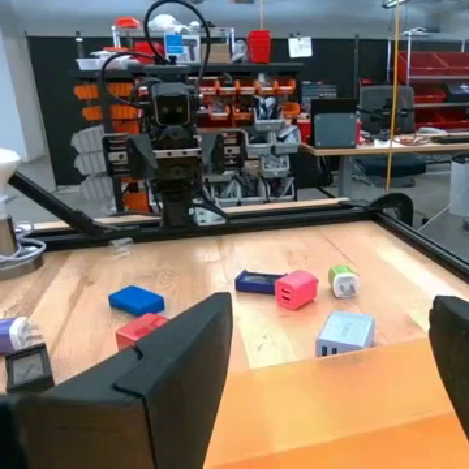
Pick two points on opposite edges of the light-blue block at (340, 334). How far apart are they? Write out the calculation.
Physical size ~ 4.8 cm
Opposite edges: (320, 333), (372, 337)
Size in the image = sqrt((372 - 320)**2 + (337 - 333)**2) = 52 px
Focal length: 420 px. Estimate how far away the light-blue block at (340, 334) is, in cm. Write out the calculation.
Depth = focal length * physical size / size in the image = 420 * 4.8 / 52 = 38.8 cm
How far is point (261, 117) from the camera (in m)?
2.241
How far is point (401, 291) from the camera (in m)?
0.531
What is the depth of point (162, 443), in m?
0.064
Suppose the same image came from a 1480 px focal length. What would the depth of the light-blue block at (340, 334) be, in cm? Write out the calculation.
Depth = focal length * physical size / size in the image = 1480 * 4.8 / 52 = 136.6 cm
